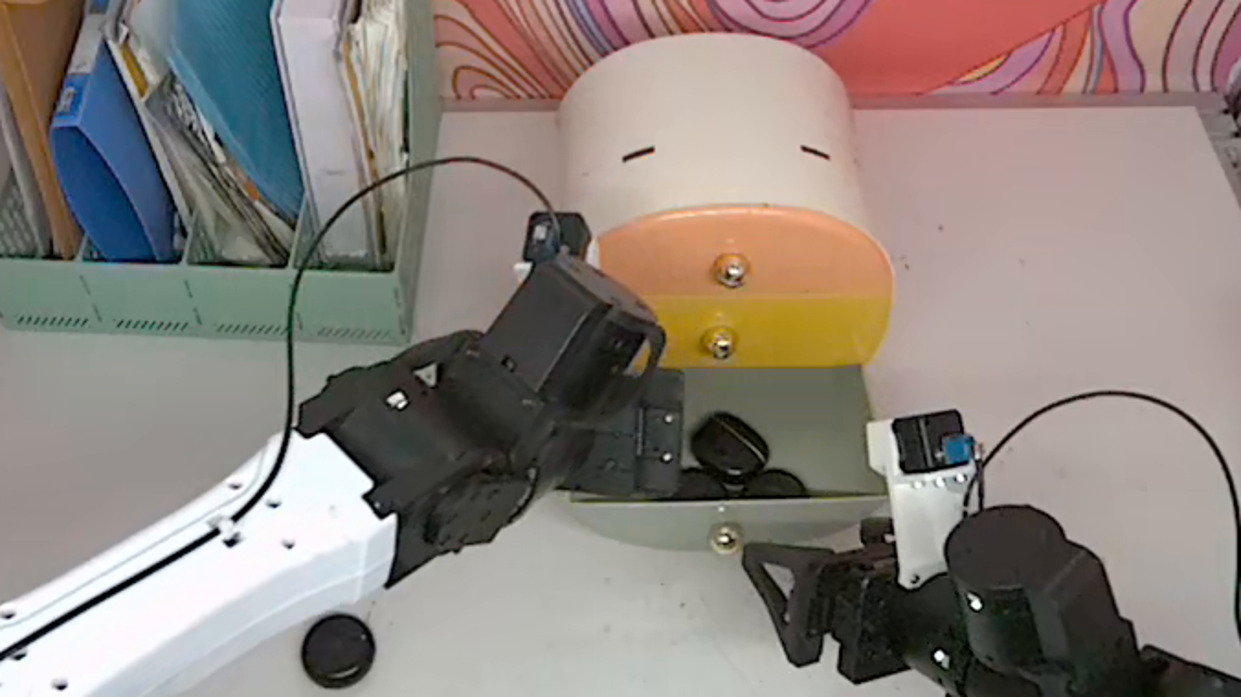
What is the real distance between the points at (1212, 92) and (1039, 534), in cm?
79.2
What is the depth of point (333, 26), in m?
0.910
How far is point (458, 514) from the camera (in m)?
0.545
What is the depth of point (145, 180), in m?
1.014
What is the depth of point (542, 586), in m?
0.930
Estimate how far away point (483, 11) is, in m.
1.194
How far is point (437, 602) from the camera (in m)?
0.921
